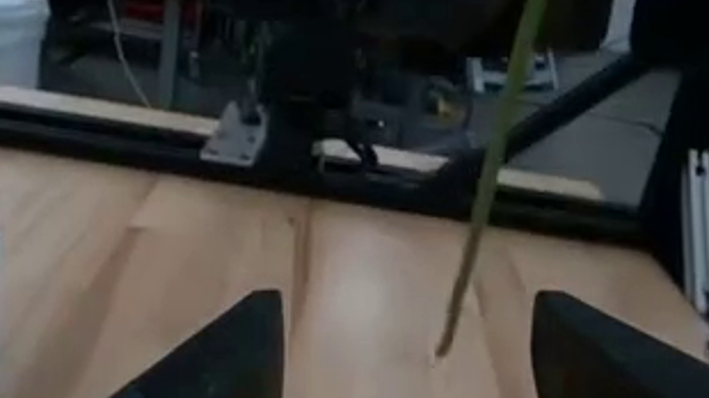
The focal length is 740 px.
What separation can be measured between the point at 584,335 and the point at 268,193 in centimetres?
61.3

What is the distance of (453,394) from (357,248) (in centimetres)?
19.3

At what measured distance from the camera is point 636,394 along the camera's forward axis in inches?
2.97

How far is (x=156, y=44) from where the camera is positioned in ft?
11.291

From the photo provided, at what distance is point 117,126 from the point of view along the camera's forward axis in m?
0.737

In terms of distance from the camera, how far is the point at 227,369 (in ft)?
0.254

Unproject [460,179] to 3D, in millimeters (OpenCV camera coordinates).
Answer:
(103, -19, 724)

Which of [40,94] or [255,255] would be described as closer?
[255,255]

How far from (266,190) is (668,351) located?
0.625 meters

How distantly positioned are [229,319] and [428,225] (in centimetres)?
60.0

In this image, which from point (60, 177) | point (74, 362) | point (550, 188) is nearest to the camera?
point (74, 362)

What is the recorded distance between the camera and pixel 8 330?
1.435 ft

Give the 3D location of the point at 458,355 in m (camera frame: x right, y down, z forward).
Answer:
(0.070, 0.105, 0.497)

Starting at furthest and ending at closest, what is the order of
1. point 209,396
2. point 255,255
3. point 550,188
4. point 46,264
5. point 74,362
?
point 550,188, point 255,255, point 46,264, point 74,362, point 209,396

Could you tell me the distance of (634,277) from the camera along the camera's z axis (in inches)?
25.91

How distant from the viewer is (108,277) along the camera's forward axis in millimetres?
510

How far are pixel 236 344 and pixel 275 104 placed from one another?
627mm

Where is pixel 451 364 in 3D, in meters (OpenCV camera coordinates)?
(0.064, 0.109, 0.487)

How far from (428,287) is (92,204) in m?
0.284

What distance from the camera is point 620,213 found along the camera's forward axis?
748mm

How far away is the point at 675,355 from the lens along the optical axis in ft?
0.270

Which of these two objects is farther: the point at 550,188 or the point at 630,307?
the point at 550,188

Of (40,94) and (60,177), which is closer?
(60,177)
